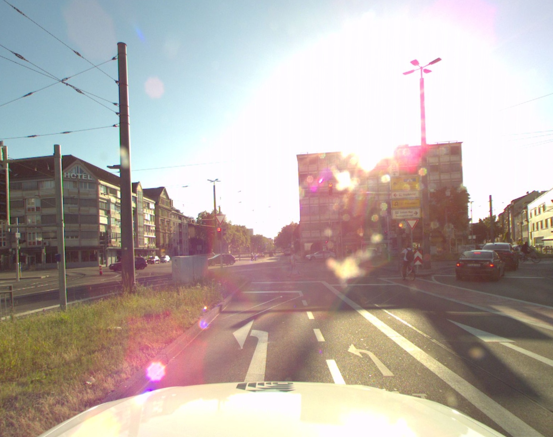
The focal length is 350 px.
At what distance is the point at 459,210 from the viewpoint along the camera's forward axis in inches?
2225

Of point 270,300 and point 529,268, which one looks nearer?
point 270,300

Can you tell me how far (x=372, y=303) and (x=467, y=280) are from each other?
9.18m

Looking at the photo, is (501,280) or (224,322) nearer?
(224,322)

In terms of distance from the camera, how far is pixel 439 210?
57.5 metres

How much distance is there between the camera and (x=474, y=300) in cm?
1041

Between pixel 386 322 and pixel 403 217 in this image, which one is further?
pixel 403 217

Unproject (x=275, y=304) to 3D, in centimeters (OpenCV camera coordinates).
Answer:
(-5, 247, 989)

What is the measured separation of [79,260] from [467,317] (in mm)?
67855

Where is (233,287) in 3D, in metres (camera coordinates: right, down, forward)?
(-1.73, 2.71, 13.47)

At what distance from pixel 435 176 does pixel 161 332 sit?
6682cm

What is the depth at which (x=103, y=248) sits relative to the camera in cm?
6219

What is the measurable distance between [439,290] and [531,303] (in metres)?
3.37

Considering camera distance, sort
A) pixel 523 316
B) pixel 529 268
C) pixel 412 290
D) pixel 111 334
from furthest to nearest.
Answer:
1. pixel 529 268
2. pixel 412 290
3. pixel 523 316
4. pixel 111 334

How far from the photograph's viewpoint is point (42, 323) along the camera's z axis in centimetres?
689

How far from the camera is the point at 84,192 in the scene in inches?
2480

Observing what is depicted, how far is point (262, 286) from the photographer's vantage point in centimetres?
1489

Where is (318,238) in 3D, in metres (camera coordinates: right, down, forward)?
(7.71, 3.89, 65.82)

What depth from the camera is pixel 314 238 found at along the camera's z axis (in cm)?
6584

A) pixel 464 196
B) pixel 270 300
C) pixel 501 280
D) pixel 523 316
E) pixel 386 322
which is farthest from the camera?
pixel 464 196

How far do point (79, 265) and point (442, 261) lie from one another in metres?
59.3

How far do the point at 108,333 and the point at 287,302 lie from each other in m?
5.54

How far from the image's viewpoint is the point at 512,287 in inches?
537
